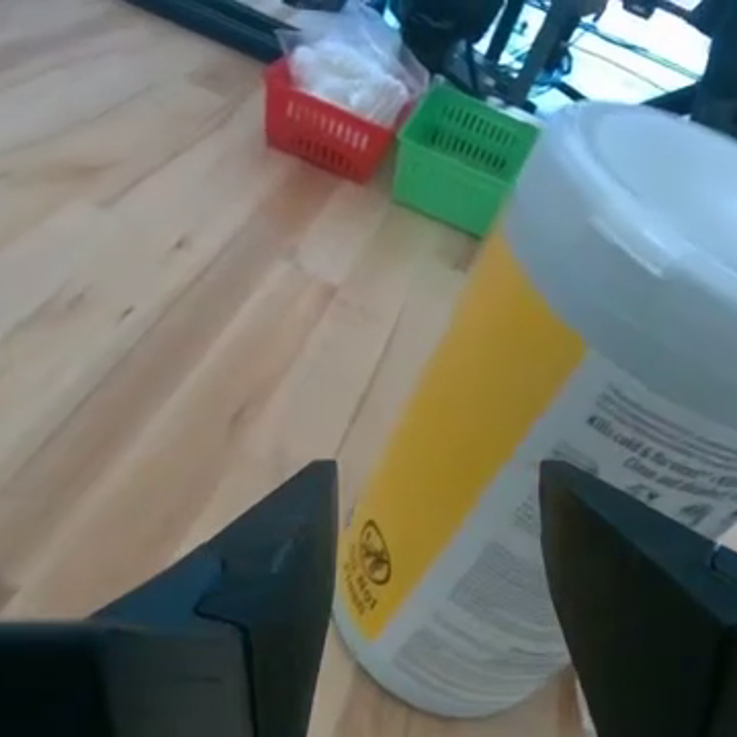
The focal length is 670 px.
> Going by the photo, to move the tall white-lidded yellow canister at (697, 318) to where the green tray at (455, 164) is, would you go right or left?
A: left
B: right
A
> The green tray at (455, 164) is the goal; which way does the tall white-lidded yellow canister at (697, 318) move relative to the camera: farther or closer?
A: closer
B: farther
B
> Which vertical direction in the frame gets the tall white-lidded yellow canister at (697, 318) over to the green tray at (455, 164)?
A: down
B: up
B
